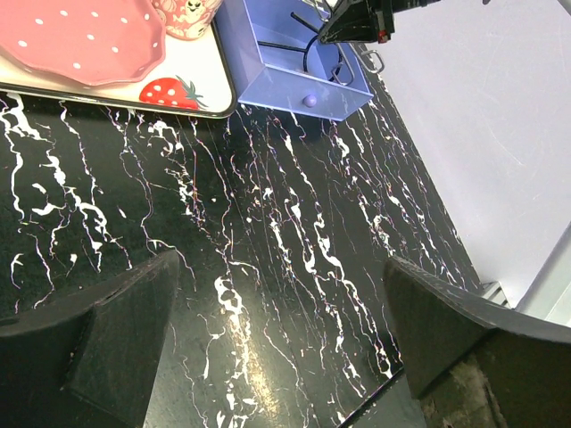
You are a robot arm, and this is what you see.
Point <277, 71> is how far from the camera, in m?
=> Approximately 0.443 m.
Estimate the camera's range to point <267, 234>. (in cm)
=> Approximately 42.8 cm.
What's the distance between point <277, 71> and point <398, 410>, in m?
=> Approximately 0.465 m.
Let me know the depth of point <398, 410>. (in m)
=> Approximately 0.448 m.
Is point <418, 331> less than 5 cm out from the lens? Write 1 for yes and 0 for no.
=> 0
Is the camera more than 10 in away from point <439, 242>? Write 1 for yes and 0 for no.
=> 1
